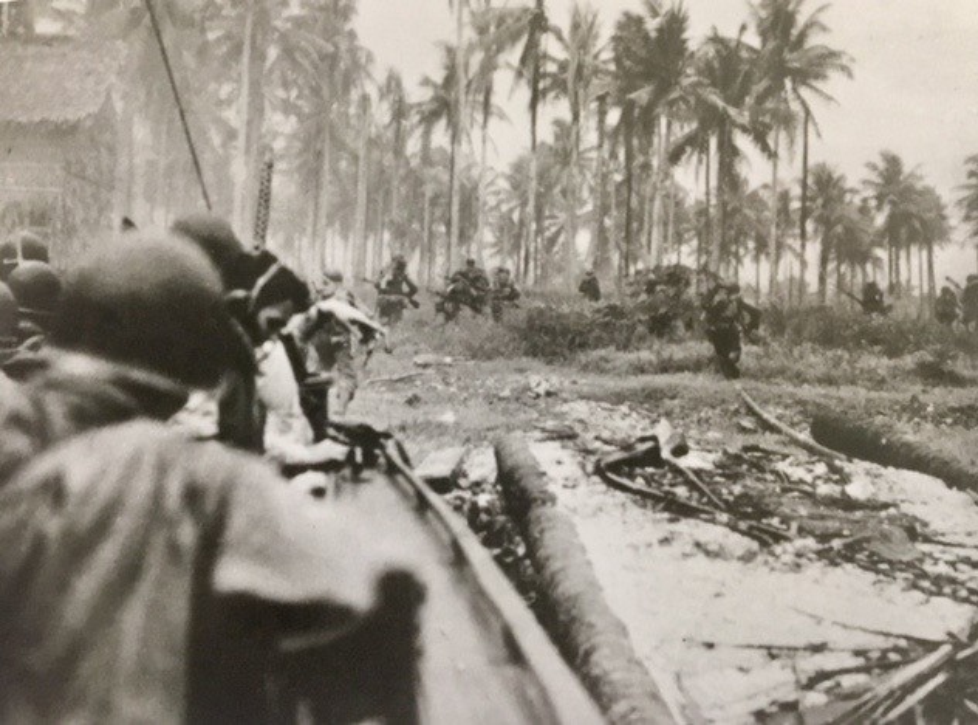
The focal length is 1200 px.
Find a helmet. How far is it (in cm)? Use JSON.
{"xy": [150, 312], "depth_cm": 167.6}
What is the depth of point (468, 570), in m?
2.27
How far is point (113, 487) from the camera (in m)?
1.55
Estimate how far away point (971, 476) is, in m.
2.33
